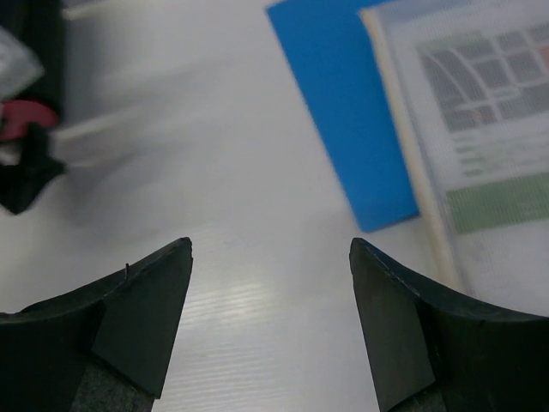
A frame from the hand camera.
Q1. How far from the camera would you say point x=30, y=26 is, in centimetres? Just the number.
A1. 38.3

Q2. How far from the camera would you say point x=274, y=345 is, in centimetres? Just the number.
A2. 27.9

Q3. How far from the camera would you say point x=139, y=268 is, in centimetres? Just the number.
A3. 10.7

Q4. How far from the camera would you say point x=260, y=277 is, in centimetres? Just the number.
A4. 30.1

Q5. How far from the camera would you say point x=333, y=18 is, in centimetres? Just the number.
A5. 38.9

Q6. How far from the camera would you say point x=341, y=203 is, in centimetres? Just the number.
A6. 31.1

